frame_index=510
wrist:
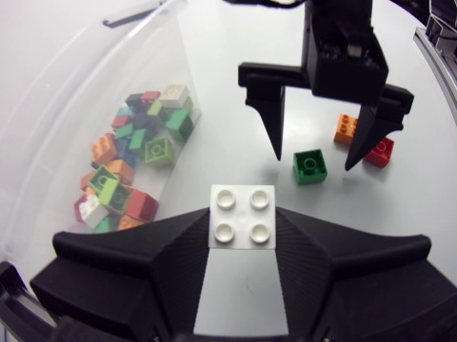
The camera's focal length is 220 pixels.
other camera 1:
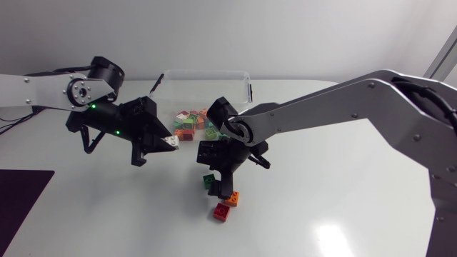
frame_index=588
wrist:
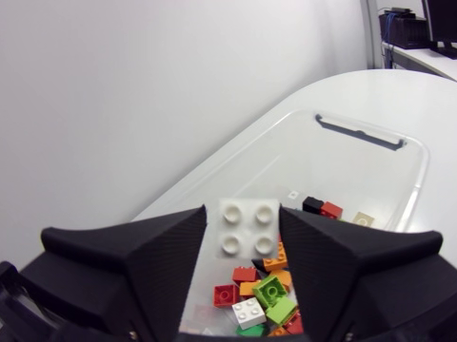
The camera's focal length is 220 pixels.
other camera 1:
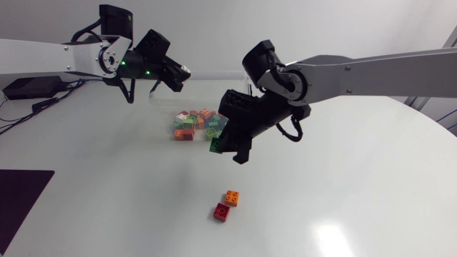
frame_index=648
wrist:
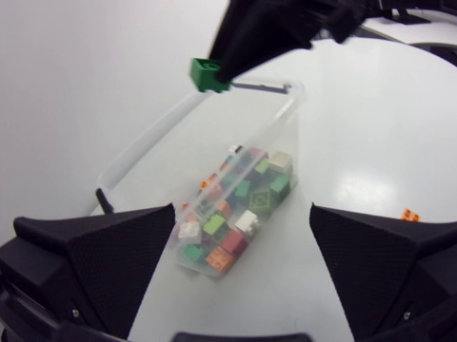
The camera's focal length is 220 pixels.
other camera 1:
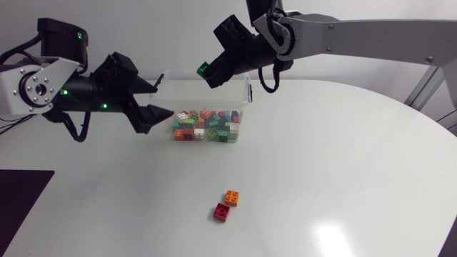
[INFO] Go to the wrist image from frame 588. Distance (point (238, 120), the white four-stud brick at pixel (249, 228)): 21.2 inches.
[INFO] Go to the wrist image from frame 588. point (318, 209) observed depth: 12.2 inches.
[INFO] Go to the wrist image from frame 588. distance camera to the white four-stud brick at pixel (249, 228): 4.1 inches.
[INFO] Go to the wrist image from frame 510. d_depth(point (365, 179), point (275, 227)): 4.6 inches.
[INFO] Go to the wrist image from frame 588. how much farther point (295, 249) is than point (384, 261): 1.7 inches.
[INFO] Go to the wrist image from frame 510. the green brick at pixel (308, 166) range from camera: 9.0 inches.
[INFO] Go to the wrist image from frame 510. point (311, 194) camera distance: 8.8 inches.
